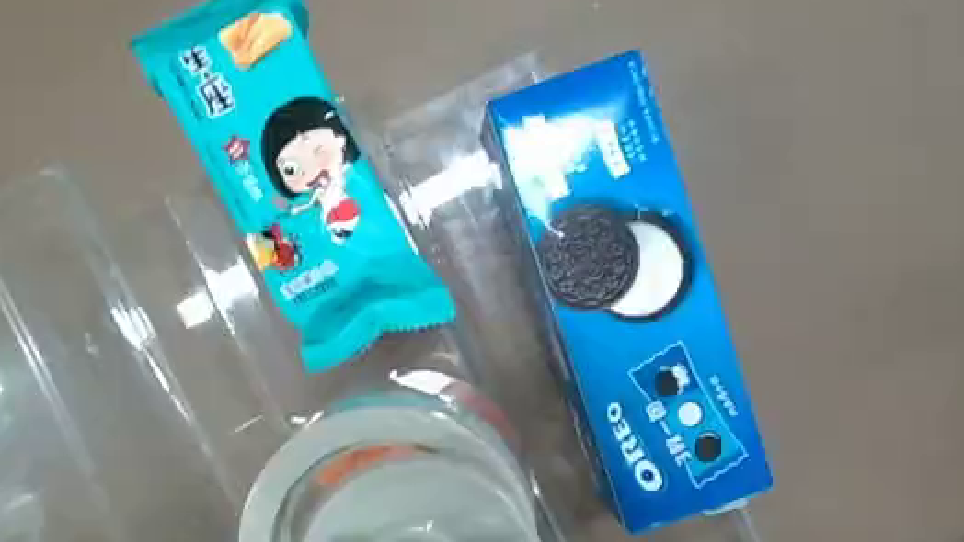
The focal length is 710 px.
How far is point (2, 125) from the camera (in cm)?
33.7
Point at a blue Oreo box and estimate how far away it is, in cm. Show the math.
Position in the image: (580, 144)
Endpoints: (558, 78), (698, 514)
Apparent size = √((698 - 558)² + (514 - 78)²) = 458 px
Physical size ≈ 17.2 cm
Distance from the camera = focal length × physical size / apparent size = 710 × 17.2 / 458 = 26.7 cm
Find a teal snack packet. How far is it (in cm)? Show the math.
Position in the image: (232, 67)
Endpoints: (208, 2), (376, 337)
Apparent size = √((376 - 208)² + (337 - 2)²) = 375 px
Physical size ≈ 11.7 cm
Distance from the camera = focal length × physical size / apparent size = 710 × 11.7 / 375 = 22.2 cm
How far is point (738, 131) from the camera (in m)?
0.342
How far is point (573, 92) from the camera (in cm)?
25.9
